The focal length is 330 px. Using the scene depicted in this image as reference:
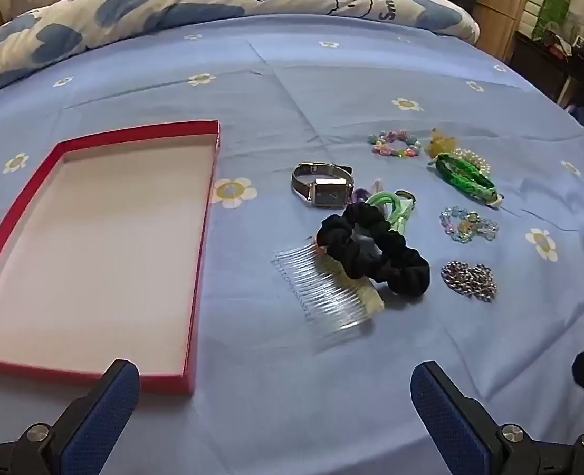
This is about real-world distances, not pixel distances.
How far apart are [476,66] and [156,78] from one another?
0.84 metres

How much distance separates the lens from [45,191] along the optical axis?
291mm

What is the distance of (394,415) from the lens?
16.3 cm

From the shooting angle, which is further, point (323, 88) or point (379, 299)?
point (323, 88)

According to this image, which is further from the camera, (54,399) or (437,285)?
(437,285)

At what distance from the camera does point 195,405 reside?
16.2 cm

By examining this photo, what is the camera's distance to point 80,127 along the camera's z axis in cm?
38.2

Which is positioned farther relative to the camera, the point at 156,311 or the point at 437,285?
the point at 437,285

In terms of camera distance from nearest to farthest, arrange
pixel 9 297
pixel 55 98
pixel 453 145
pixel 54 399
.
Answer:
1. pixel 54 399
2. pixel 9 297
3. pixel 453 145
4. pixel 55 98

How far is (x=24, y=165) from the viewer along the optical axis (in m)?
0.33

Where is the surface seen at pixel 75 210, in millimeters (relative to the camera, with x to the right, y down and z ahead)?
(-214, -32, 271)

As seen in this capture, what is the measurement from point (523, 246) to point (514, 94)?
0.63 m

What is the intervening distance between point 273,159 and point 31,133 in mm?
409

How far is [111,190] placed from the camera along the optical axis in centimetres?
29.2

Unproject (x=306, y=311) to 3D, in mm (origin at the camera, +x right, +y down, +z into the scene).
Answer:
(10, 49, 212)

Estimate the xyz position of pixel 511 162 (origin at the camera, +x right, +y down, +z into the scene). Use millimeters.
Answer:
(323, -119, 392)

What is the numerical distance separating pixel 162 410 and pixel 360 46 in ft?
2.64

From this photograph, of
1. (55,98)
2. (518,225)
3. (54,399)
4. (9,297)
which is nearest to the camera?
(54,399)

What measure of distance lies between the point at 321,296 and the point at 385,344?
0.183ft

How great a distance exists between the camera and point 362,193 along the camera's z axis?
292 mm

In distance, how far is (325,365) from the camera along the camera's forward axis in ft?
0.61

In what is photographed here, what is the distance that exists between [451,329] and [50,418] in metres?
0.28

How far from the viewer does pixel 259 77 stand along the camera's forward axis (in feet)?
1.59
